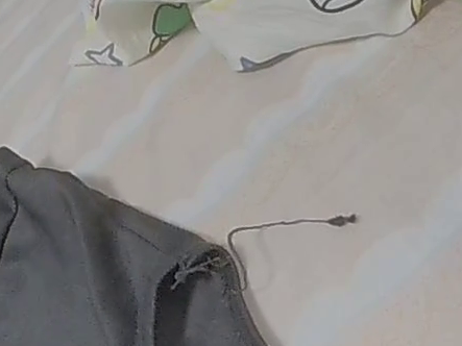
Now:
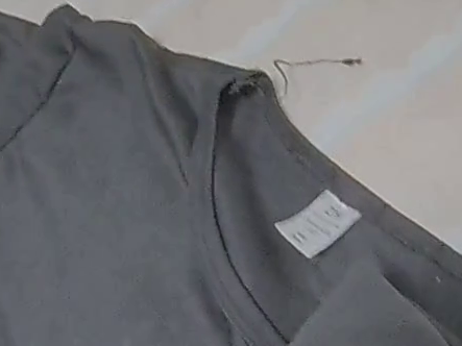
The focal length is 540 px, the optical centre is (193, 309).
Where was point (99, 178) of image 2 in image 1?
out of view
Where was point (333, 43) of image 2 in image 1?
[316, 190]
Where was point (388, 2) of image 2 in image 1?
[394, 111]
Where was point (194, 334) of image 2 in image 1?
out of view
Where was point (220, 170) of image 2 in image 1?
out of view
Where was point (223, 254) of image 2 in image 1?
out of view
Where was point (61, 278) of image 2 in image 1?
out of view
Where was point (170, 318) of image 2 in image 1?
out of view
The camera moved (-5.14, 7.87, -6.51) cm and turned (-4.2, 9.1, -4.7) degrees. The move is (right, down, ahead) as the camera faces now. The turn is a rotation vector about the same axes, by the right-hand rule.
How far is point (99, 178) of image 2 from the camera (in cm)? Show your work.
Same point in image 1: out of view, so can't triangulate
Depth by eye ≈ 27.8 cm
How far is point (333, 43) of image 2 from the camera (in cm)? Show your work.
Same point in image 1: (316, 190)
Lens distortion: too large to triangulate
Depth by eye ≈ 24.7 cm
